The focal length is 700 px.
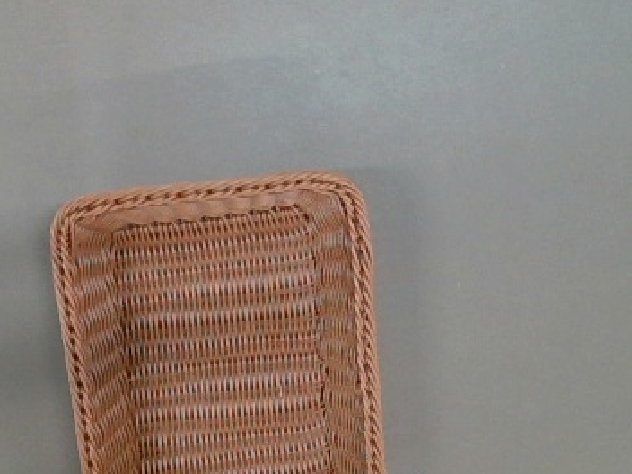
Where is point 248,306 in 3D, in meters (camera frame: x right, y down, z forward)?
(-0.058, 0.059, 0.589)

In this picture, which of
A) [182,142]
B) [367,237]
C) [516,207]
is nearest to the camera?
[367,237]

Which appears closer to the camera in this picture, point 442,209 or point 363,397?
point 363,397

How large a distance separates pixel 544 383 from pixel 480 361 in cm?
6.1

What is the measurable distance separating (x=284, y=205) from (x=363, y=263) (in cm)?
8.6

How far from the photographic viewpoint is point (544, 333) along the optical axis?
0.626 meters

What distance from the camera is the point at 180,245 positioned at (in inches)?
22.77

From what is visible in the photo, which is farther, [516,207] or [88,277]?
[516,207]

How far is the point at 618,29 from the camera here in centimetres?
59.2

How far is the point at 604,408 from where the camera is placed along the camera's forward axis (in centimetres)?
64.1

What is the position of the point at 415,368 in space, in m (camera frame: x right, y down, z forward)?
(0.085, 0.115, 0.619)

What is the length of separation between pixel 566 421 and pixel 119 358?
395 mm

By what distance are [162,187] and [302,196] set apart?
111 mm

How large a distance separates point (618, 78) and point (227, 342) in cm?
38.9

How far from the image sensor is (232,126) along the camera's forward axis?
57.3 cm

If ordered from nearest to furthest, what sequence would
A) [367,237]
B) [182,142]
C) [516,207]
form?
1. [367,237]
2. [182,142]
3. [516,207]

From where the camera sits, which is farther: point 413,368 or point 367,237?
point 413,368

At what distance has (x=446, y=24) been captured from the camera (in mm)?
578

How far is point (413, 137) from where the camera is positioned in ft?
1.935

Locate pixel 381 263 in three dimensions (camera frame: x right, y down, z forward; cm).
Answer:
(5.4, 2.2, 60.2)

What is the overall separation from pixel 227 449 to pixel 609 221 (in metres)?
0.380

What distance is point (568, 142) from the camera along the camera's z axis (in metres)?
0.603

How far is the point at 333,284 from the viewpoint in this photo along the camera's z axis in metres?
0.573
